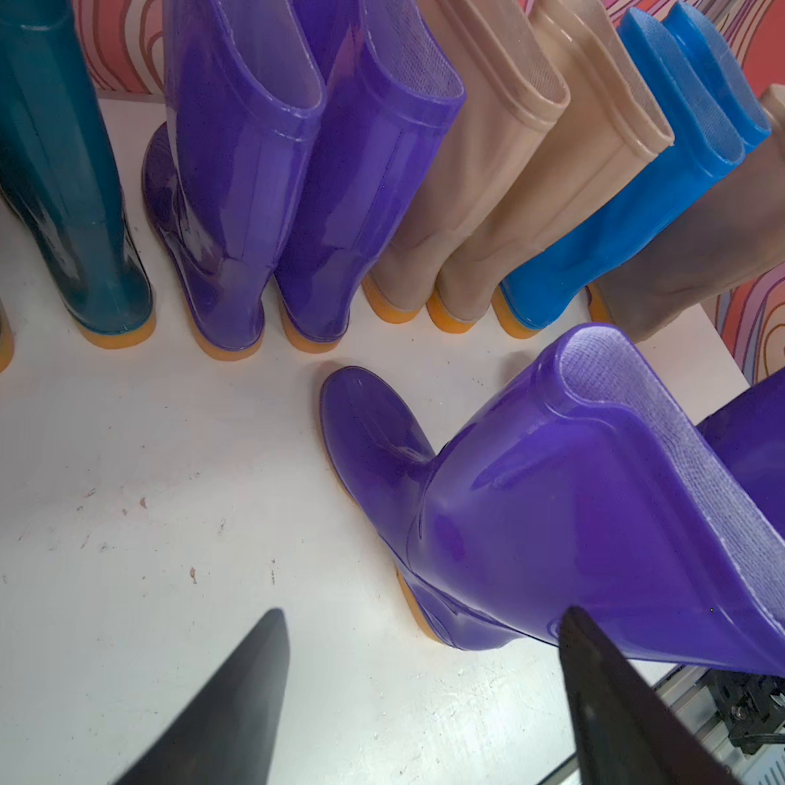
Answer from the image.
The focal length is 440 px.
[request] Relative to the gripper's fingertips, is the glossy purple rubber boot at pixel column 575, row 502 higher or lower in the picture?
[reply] Higher.
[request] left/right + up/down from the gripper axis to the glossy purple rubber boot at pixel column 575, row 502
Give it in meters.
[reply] Right 0.068m; down 0.043m.
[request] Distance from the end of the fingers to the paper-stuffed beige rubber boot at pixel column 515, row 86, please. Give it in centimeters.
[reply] About 27.2cm.
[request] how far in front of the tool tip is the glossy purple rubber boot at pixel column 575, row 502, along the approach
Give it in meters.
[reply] About 0.089m.
